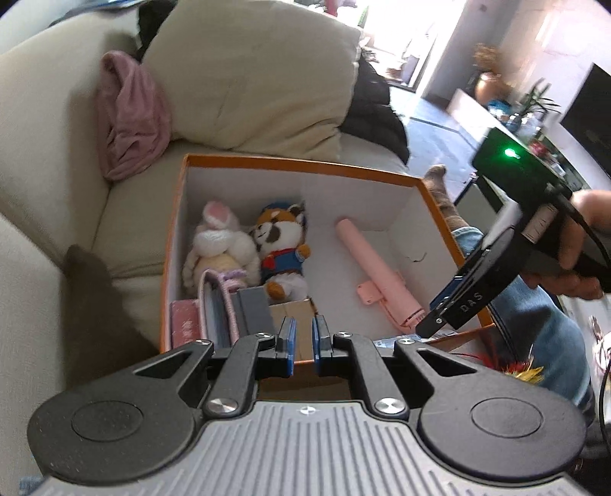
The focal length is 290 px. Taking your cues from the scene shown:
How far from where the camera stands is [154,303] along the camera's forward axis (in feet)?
0.909

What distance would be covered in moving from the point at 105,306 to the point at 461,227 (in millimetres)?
541

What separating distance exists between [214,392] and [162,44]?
1.642ft

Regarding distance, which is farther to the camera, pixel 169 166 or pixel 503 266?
pixel 169 166

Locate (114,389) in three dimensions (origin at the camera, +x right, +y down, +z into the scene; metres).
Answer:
(-0.053, 0.035, 0.057)

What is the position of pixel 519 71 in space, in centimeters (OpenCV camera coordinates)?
(212.0, -189.2, 179.3)

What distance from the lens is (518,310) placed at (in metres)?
0.330

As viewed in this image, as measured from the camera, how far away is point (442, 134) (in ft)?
6.963

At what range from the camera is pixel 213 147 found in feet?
1.415

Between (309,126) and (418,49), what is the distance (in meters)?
3.112

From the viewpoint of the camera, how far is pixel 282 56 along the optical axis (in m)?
0.404

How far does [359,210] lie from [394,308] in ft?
0.433

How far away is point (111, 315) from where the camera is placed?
0.226m

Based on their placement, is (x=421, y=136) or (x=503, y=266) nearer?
(x=503, y=266)

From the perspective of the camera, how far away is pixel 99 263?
0.250 m

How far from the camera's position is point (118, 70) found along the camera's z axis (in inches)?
10.74

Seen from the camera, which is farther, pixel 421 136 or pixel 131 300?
pixel 421 136
